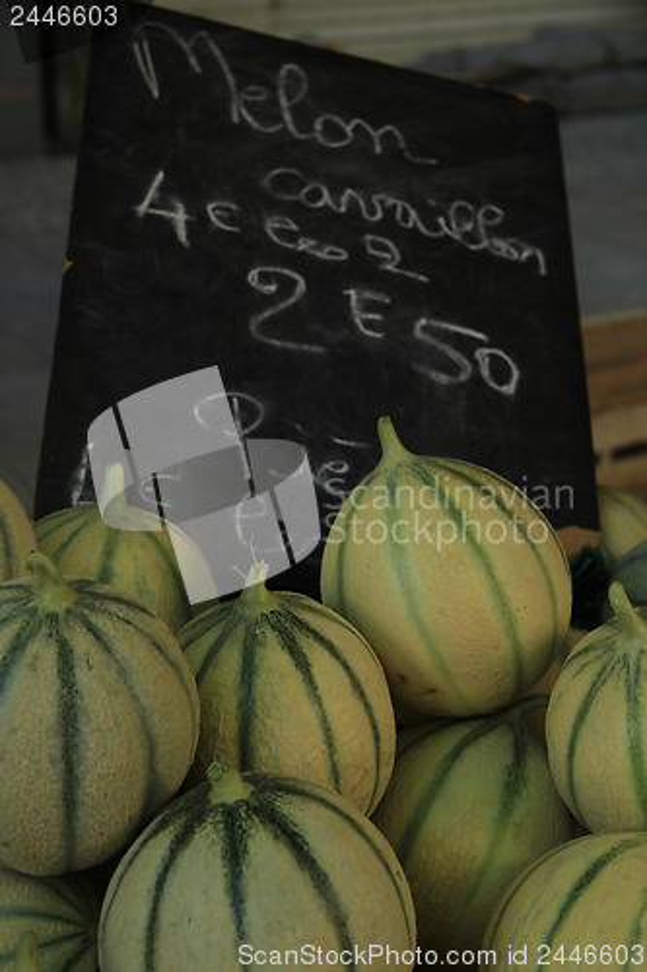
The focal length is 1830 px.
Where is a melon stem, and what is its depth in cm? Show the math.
Location: (626, 613)
Edge pixels: (612, 582), (644, 642)
Size in pixels = sqrt((644 - 612)**2 + (642 - 582)**2) = 68 px
True size ~ 3.2 cm
Distance from the camera = focal length * true size / size in pixels = 1830 * 3.2 / 68 = 86.1 cm
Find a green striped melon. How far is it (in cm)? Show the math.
Location: (449, 582)
Edge pixels: (379, 422), (519, 694)
Size in pixels = sqrt((519 - 379)**2 + (694 - 422)**2) = 306 px
True size ~ 15.7 cm
Distance from the camera = focal length * true size / size in pixels = 1830 * 15.7 / 306 = 93.9 cm
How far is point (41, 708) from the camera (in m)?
0.79
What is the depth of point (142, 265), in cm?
119.1
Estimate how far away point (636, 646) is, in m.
0.87
